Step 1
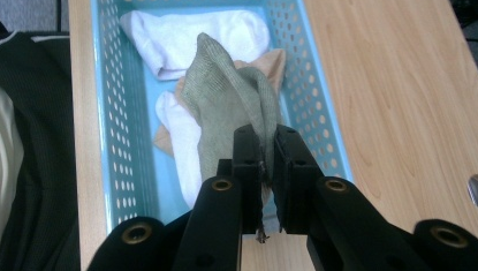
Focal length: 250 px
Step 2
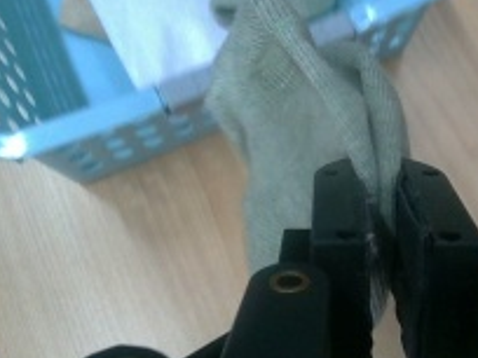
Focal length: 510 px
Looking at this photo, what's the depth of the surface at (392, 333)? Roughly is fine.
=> approximately 0.24 m
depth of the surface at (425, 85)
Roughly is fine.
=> approximately 0.28 m
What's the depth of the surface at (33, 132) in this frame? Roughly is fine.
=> approximately 0.19 m
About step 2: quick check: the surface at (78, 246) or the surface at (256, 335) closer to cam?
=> the surface at (256, 335)
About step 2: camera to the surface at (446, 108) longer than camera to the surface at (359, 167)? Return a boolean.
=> true
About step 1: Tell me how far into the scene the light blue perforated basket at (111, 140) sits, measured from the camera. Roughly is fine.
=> approximately 0.21 m
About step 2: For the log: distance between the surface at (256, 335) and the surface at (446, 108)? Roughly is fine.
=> approximately 0.25 m
